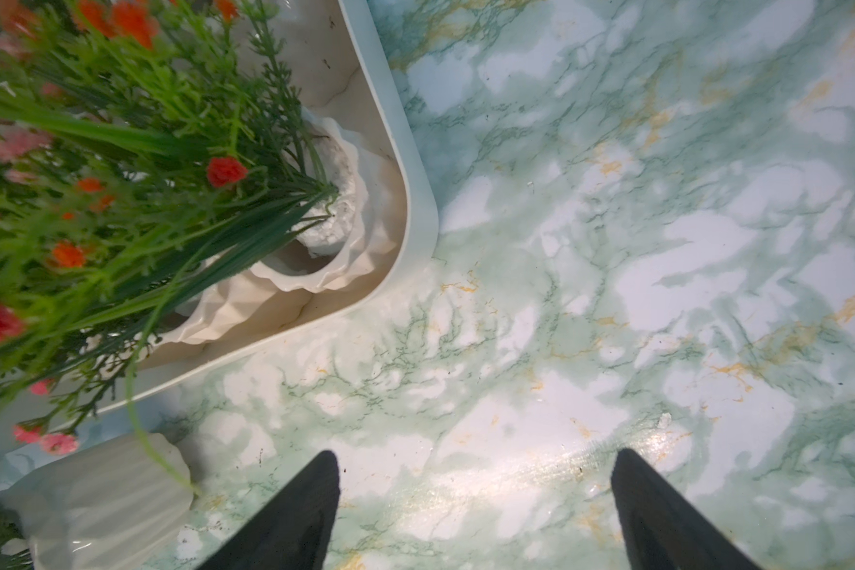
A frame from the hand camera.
The white pot seen at (99, 506) lies roughly 10 in from the fingertips.
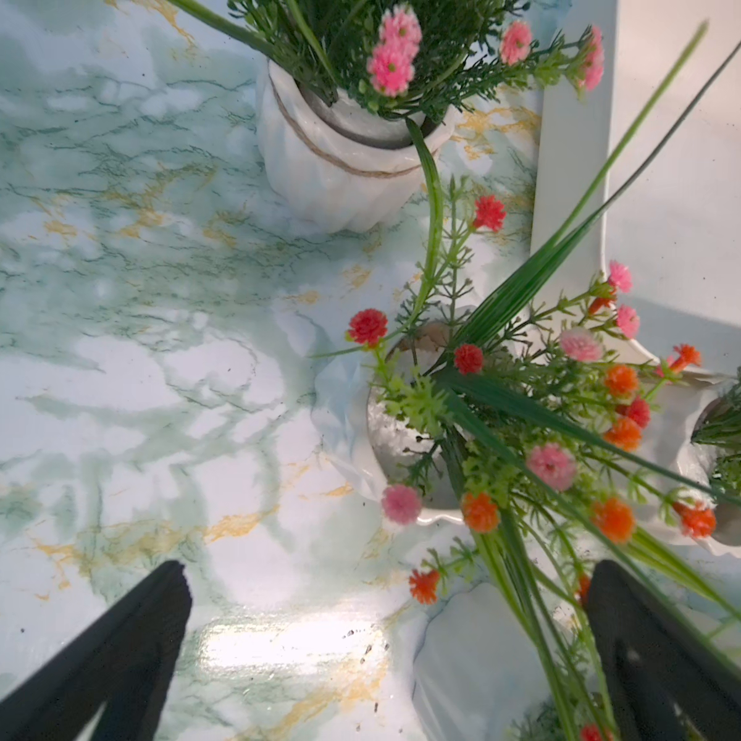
The potted gypsophila seen at (375, 65) lies roughly 4 in from the fingertips.
